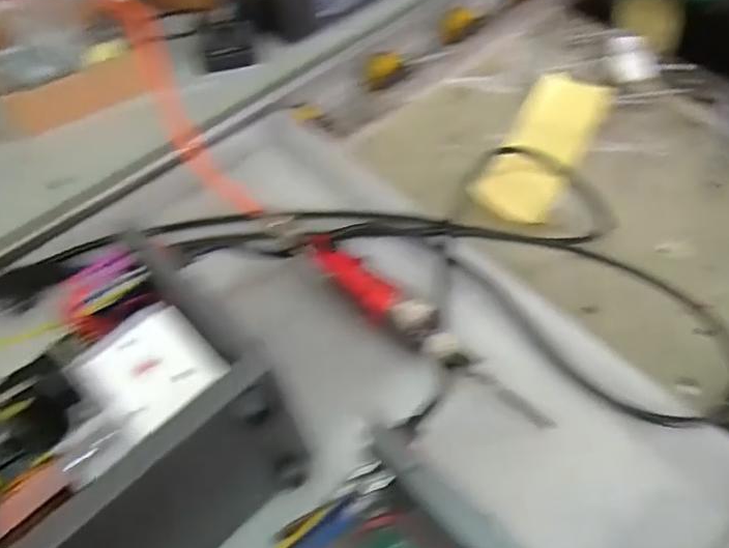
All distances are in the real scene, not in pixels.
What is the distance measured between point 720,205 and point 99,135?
76.9 centimetres

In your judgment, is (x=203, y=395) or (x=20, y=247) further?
(x=20, y=247)

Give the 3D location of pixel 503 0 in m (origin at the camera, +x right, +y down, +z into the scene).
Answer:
(0.217, -0.426, 0.900)

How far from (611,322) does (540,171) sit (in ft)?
0.707

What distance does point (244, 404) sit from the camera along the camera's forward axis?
1.011ft

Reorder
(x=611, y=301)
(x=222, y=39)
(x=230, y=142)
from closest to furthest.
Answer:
(x=611, y=301) < (x=230, y=142) < (x=222, y=39)

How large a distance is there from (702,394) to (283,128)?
0.521 metres

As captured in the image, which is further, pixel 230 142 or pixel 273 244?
pixel 230 142

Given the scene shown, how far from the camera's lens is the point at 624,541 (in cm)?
39.1

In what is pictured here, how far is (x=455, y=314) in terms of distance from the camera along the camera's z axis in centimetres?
50.0

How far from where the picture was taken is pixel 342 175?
624 millimetres

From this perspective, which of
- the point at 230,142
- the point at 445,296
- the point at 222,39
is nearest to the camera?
the point at 445,296

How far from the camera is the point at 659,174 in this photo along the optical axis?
2.224 ft

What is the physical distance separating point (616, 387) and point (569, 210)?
246 mm

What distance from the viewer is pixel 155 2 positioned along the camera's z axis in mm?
739

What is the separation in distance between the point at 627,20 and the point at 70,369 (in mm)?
1078

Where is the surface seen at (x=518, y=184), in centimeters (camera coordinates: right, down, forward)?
(18.3, -10.6, 68.9)

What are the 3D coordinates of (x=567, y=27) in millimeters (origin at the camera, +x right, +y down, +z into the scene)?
(311, -377, 882)

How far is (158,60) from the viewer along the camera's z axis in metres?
0.744

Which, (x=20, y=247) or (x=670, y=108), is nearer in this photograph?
(x=20, y=247)

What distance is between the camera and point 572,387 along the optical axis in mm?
461

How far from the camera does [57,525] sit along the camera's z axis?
280 millimetres

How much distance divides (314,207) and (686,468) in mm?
380
